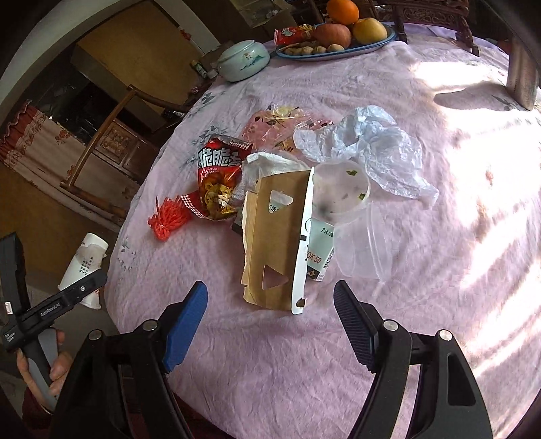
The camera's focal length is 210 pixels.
Prompt: Let me know the depth of the red snack bag at (216, 182). A rough figure will do.
Response: 22 centimetres

Prompt: Please verify whether the lens is less than 33 centimetres from the crumpled plastic bag at (369, 149). True or false?
Response: true

Prompt: Depth of the torn brown cardboard packet at (274, 236) from the viewer? A rough figure will do.
Response: 18 centimetres

Prompt: Estimate depth: the lidded ceramic bowl at (242, 61). A rough figure will do.
Response: 37 centimetres

Prompt: For my depth test, please say which of the spot at pixel (322, 166) and the spot at pixel (184, 218) is the farther object.
Response: the spot at pixel (184, 218)

Prompt: How far off is the spot at pixel (370, 117) from whoever took this picture? A rough figure will do.
Response: 17 centimetres

